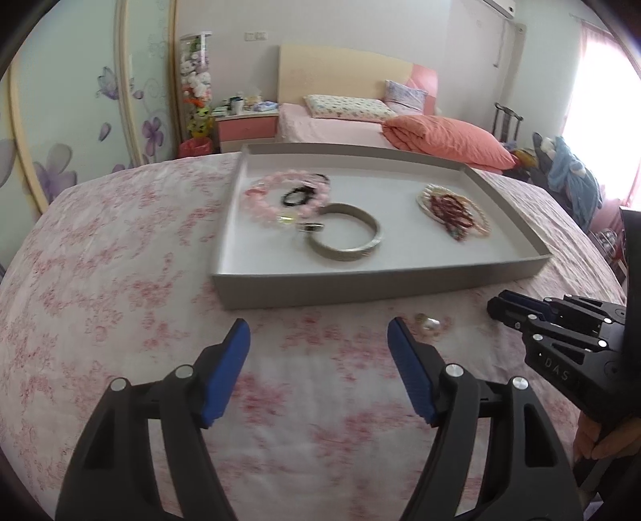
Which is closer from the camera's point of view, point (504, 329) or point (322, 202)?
point (504, 329)

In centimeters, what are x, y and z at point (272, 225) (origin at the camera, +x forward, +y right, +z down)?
(21.4, -4.2, -3.2)

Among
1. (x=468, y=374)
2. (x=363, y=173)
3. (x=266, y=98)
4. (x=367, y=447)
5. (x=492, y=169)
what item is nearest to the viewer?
(x=468, y=374)

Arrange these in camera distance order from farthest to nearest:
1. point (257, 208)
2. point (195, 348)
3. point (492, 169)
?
point (492, 169) > point (257, 208) > point (195, 348)

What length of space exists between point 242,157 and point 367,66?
211.5cm

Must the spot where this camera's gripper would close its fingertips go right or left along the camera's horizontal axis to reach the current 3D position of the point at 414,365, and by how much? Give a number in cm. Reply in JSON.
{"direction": "right", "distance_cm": 3.5}

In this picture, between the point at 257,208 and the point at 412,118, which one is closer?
the point at 257,208

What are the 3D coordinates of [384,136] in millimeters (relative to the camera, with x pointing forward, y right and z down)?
(1378, 413, -794)

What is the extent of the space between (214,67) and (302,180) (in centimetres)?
204.9

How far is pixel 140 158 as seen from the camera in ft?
3.524

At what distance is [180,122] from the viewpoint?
5.315 feet

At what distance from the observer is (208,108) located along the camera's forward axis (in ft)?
5.004

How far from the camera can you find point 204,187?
254 millimetres

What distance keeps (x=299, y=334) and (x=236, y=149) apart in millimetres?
1902

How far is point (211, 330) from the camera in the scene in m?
0.141

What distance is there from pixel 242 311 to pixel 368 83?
2.270 m

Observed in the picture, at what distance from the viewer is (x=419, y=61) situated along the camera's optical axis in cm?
161.7

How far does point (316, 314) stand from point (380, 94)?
2.297 m

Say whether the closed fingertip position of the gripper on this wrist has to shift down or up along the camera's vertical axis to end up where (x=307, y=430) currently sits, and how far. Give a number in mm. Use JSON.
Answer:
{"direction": "down", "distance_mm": 54}

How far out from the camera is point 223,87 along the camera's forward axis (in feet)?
5.082

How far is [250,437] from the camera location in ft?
0.329

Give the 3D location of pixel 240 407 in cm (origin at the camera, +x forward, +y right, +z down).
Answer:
(11.1, -4.2, 7.9)

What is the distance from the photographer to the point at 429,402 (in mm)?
63

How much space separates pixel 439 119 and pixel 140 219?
4.841 ft

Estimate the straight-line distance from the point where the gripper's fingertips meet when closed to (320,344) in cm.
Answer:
2.0

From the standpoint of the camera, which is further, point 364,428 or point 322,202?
point 322,202

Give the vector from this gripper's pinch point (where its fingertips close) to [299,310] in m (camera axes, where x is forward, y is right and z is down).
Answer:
(0.028, -0.013, -0.003)
